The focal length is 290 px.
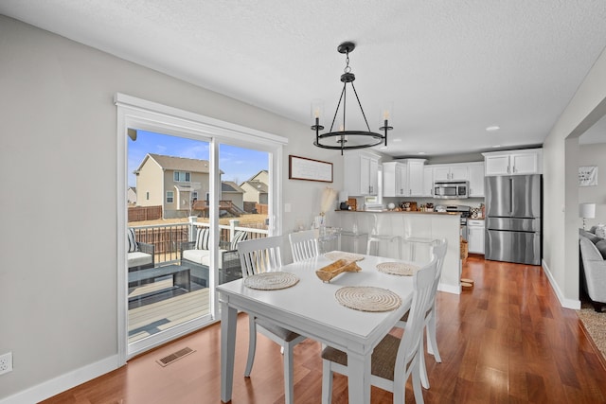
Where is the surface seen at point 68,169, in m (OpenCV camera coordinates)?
(-1.61, -0.22, 1.97)

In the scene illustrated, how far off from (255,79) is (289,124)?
1278 mm

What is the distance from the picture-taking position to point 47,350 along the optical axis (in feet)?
6.21

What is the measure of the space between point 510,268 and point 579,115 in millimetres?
3504

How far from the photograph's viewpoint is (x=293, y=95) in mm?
3016

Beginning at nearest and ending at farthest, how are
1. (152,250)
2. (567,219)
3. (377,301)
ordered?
(377,301) → (152,250) → (567,219)

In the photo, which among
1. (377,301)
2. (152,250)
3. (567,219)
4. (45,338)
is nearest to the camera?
(377,301)

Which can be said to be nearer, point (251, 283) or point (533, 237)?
point (251, 283)

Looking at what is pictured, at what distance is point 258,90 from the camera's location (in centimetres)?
289

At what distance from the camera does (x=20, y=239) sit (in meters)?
1.78

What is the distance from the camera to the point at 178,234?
2791 millimetres

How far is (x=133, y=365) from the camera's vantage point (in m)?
2.24

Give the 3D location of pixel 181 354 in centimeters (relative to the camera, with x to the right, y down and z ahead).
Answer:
(-102, 128, 240)

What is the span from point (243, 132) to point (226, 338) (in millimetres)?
2125

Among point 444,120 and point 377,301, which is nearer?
point 377,301

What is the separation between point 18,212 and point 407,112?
3.78 metres

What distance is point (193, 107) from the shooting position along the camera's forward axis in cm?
271

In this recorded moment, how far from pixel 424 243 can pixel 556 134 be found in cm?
242

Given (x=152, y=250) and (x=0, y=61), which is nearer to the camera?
(x=0, y=61)

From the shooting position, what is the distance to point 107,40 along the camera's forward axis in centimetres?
198

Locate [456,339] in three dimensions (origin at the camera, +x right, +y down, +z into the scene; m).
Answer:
(1.42, 1.27, 2.64)

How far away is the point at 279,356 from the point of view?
7.84 ft

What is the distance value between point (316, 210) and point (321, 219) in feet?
0.54
